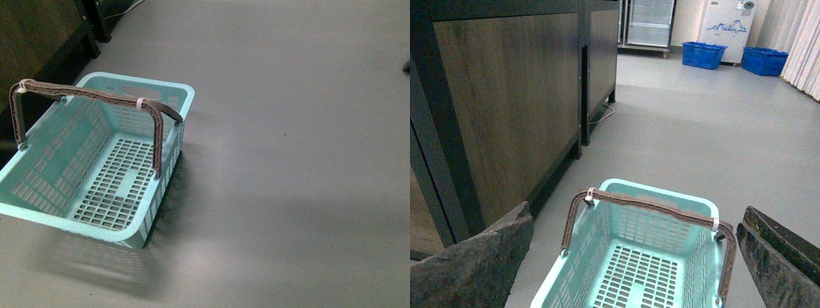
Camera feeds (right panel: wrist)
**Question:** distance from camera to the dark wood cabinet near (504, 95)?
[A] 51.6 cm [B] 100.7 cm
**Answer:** A

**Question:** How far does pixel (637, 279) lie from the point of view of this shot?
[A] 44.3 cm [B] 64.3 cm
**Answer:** B

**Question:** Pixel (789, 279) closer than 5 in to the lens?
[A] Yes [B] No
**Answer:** A

